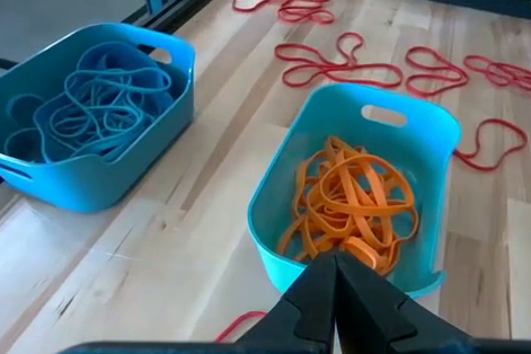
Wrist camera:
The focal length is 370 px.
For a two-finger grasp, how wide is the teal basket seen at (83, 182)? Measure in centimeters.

around 15.3 cm

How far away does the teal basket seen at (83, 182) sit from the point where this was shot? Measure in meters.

around 0.220 m

